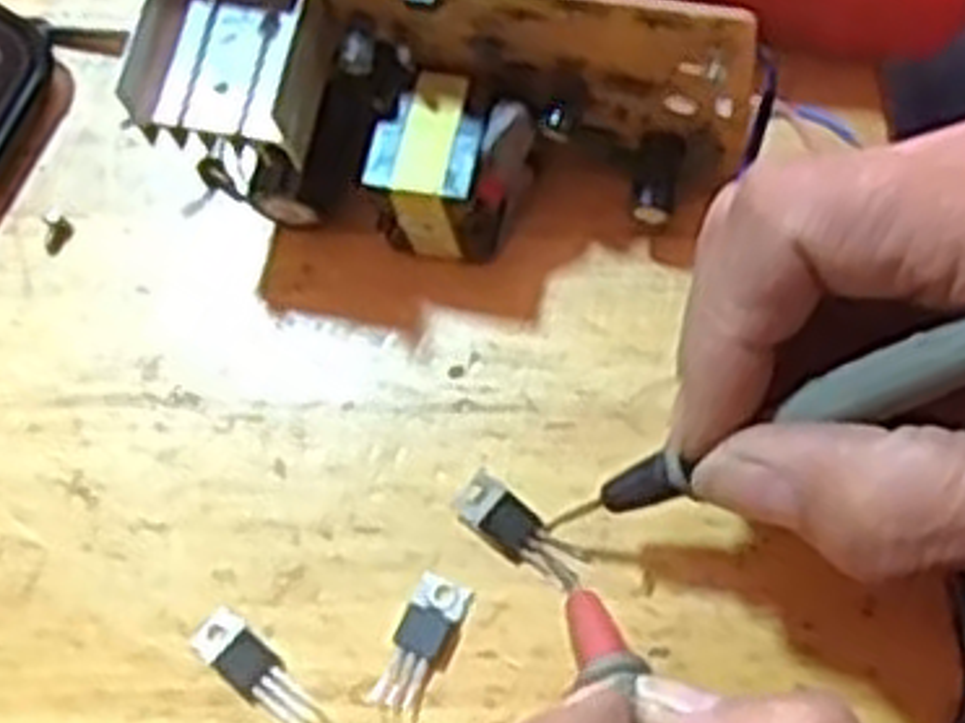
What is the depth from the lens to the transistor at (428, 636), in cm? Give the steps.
Opposite edges: (448, 580), (393, 715)
Real size across the line of sight: about 2.9 cm
Apparent size = sqrt((448 - 393)^2 + (715 - 580)^2) = 146 px
Focal length: about 1590 px
Distance from the camera = focal length * real size / apparent size = 1590 * 2.9 / 146 = 31.6 cm
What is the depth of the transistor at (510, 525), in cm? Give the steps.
Opposite edges: (463, 488), (578, 587)
Real size across the line of sight: about 3.0 cm
Apparent size = sqrt((578 - 463)^2 + (587 - 488)^2) = 152 px
Distance from the camera = focal length * real size / apparent size = 1590 * 3.0 / 152 = 31.4 cm
